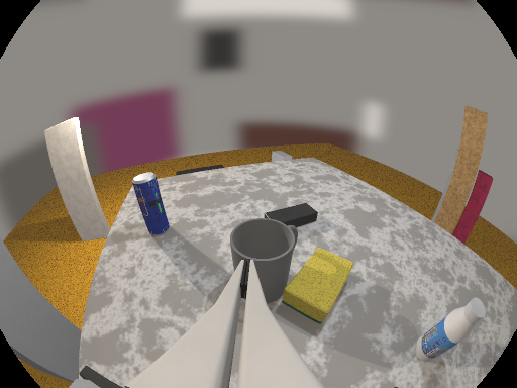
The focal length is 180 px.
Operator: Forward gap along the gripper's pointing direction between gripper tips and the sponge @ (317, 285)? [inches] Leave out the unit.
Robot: 3
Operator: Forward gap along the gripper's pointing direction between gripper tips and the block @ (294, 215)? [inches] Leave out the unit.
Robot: 10
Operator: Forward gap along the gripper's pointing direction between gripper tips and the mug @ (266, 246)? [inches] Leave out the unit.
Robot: 5
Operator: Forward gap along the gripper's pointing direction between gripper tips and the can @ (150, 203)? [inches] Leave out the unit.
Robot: 7
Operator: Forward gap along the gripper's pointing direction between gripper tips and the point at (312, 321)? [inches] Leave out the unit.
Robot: 2
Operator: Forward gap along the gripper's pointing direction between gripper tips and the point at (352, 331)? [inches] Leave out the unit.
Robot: 1
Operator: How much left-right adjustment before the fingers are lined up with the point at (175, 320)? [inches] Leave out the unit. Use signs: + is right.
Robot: -4
